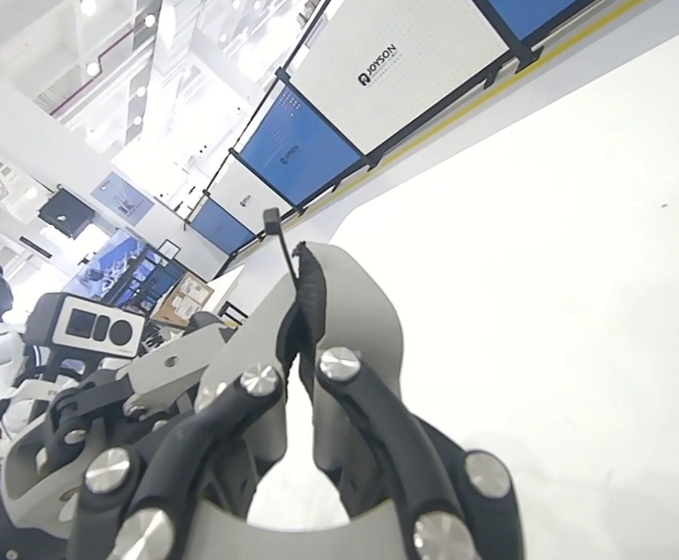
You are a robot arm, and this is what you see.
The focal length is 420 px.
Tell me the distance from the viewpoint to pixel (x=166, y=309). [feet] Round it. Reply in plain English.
Roughly 6 feet.
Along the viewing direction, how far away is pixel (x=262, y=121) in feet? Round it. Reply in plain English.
Depth: 12 feet.
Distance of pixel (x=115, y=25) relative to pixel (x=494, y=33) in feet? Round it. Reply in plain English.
I get 21 feet.
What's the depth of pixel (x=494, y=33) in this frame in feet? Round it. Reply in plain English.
Roughly 7 feet from the viewpoint.
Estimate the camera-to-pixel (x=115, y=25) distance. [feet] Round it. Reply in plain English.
19 feet.
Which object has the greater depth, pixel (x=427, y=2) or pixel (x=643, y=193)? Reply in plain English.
Farther: pixel (x=427, y=2)
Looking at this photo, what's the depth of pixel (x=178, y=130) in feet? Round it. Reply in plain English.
Roughly 21 feet.
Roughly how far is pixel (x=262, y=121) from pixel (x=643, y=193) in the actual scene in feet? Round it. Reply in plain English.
Roughly 12 feet.
